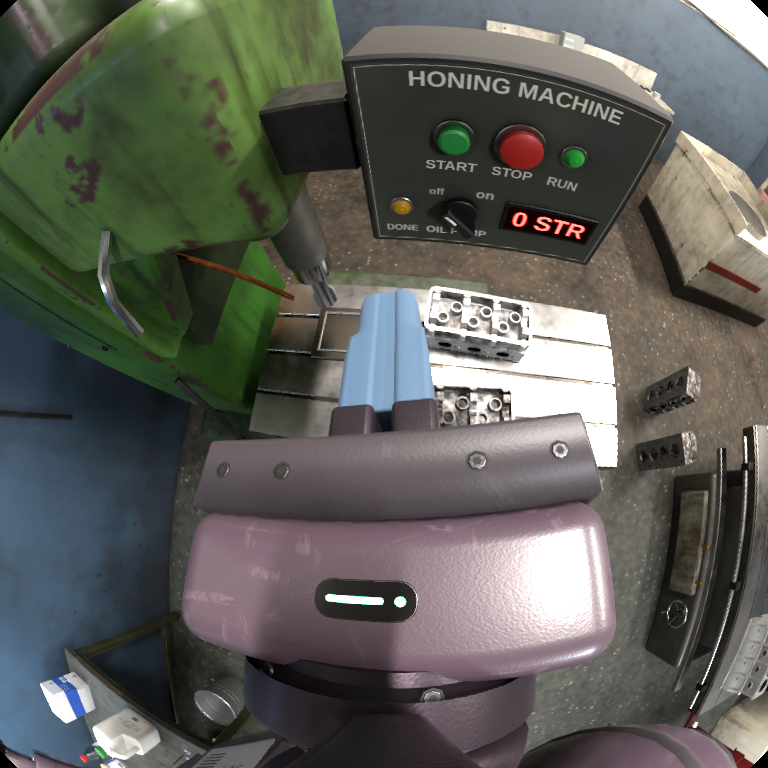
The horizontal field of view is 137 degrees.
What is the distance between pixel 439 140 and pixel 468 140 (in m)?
0.02

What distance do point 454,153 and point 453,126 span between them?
22mm

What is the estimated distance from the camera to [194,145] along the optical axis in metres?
0.17

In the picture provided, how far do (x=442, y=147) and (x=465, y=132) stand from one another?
2.1cm

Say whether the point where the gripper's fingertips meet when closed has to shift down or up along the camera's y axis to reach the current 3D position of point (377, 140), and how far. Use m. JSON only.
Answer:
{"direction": "up", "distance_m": 0.171}

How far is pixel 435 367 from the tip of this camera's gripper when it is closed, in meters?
0.85

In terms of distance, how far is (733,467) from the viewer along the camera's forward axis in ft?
4.09

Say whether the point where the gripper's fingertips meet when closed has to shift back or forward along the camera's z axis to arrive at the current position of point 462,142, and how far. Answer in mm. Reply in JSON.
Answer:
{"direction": "forward", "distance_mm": 53}

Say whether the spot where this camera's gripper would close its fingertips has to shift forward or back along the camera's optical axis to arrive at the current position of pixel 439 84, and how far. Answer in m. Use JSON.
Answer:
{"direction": "forward", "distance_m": 0.018}

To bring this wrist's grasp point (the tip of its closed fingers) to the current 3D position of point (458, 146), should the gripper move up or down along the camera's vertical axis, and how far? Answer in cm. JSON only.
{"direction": "up", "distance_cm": 15.2}

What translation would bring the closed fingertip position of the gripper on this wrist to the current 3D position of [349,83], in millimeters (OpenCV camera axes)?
(-30, -188, 24)

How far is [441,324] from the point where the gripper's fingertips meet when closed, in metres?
0.79

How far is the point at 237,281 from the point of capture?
3.189ft

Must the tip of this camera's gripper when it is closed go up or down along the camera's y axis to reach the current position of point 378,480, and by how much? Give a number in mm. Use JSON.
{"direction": "down", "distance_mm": 42}

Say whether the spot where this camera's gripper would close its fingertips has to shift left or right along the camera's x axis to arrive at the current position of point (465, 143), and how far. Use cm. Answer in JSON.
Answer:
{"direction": "right", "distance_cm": 5.4}

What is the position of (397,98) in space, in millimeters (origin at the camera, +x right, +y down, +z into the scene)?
(10, -203, 163)

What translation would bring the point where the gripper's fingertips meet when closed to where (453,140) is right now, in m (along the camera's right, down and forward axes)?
(0.045, -0.154, 0.052)

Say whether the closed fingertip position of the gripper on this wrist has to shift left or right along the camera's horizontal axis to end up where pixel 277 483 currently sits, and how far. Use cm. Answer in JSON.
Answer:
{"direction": "left", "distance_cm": 2.9}

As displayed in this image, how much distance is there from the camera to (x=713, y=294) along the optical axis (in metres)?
1.43

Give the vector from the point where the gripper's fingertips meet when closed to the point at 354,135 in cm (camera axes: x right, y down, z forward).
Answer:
(-3.1, -19.3, 9.0)
